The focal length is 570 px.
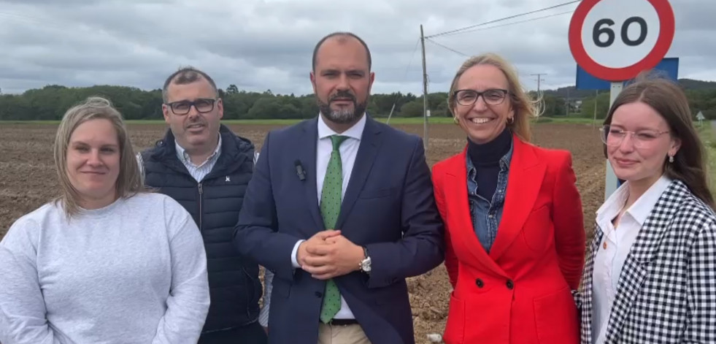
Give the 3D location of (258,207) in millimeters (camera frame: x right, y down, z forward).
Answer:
(-483, 170, 2760)

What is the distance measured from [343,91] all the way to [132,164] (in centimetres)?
101

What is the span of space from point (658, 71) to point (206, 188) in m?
2.25

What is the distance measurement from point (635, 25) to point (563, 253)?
159 cm

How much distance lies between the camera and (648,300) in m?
2.03

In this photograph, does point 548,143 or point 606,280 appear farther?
point 548,143

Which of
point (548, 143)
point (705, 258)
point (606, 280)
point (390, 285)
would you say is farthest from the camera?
point (548, 143)

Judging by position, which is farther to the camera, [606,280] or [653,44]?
[653,44]

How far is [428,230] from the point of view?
2.65 metres

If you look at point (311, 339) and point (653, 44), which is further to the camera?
point (653, 44)

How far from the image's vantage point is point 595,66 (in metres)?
3.57

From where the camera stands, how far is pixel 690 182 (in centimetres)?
219

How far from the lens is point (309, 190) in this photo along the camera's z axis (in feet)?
8.77

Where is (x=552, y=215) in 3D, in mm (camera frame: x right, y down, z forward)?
(880, 194, 2562)

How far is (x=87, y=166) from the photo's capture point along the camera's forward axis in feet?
7.69

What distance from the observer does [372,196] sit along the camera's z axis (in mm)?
2652

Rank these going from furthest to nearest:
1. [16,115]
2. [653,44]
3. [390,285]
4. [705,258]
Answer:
[16,115], [653,44], [390,285], [705,258]

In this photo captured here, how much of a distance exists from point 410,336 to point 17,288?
1720mm

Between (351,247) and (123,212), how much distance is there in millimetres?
988

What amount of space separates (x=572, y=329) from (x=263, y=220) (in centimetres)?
149

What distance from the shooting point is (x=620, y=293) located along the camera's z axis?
84.4 inches

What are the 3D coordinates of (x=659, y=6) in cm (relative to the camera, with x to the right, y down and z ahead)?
(176, -97, 331)

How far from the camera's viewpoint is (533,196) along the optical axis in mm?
2459
